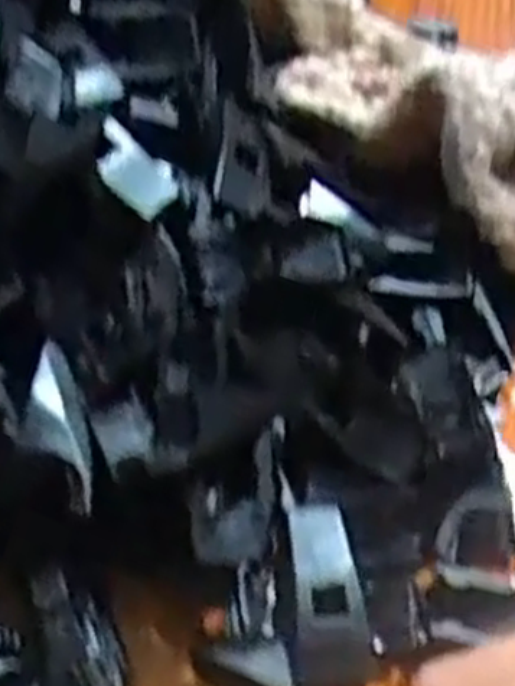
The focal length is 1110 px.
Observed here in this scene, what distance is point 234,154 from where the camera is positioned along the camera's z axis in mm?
307

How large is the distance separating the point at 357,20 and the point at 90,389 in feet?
0.55

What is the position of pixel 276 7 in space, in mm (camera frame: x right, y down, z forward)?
(6, -99, 352)

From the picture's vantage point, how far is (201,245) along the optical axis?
0.905 feet

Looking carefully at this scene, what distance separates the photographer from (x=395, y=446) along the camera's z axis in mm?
269

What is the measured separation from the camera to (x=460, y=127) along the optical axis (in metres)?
0.31

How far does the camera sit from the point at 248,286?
0.902 ft

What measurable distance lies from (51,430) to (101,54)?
10.9cm

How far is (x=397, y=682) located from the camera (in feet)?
0.82

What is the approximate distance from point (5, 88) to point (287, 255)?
0.08 m

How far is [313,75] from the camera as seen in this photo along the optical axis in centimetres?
34.9

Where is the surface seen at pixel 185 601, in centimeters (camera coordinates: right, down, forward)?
(-1.8, 6.4, 26.8)

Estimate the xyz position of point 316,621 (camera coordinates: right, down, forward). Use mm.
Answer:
(13, 61, 237)

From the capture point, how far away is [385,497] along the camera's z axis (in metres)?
0.26

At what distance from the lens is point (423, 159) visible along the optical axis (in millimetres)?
328

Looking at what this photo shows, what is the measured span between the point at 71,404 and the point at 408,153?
0.433 feet

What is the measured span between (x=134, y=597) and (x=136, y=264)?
8.1cm

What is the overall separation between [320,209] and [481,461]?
82mm
